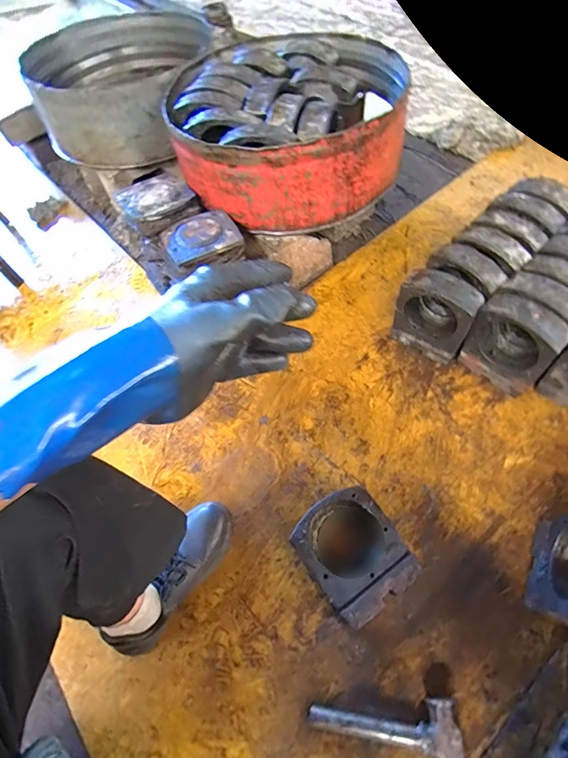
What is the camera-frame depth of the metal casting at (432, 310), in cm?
85.3
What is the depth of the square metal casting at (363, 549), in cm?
69.8
